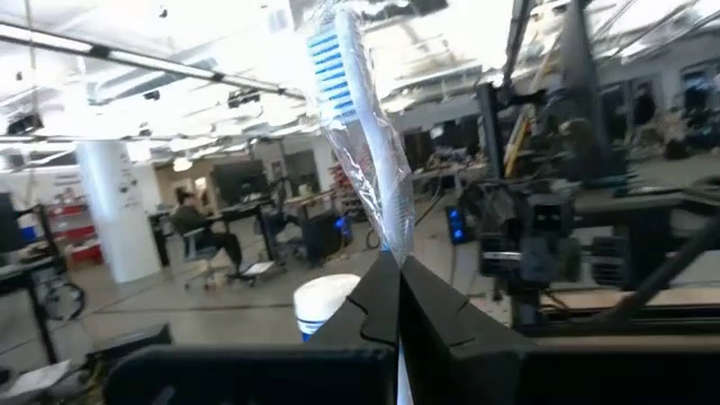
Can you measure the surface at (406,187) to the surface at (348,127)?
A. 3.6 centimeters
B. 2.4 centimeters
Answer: B.
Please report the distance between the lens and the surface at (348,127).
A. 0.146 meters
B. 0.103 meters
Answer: B.
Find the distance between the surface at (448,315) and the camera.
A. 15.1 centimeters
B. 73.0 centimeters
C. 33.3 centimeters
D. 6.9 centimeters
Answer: D.
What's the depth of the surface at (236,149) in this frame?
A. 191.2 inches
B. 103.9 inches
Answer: A.
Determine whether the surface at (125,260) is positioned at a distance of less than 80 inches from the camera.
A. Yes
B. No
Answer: B.
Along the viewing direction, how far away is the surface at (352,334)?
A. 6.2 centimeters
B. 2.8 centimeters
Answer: A.
